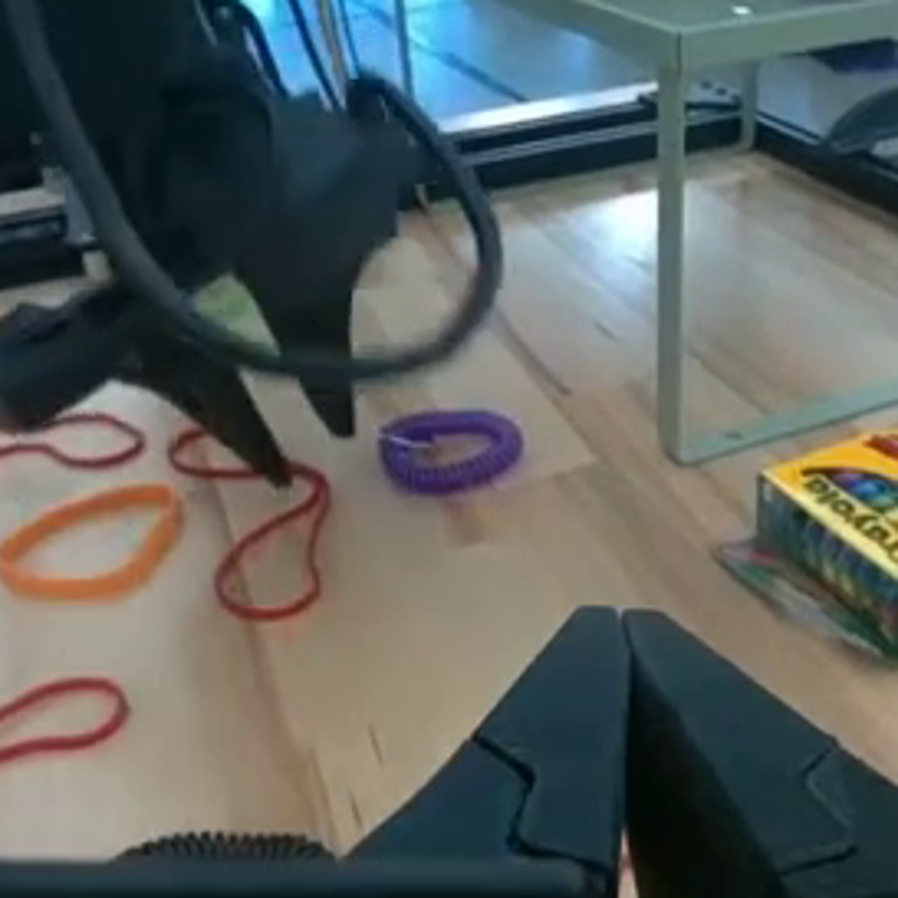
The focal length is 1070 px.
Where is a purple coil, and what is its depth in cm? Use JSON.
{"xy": [422, 429], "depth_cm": 41.9}
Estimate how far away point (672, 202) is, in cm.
34.9
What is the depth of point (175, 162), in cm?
29.7
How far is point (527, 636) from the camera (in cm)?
32.2
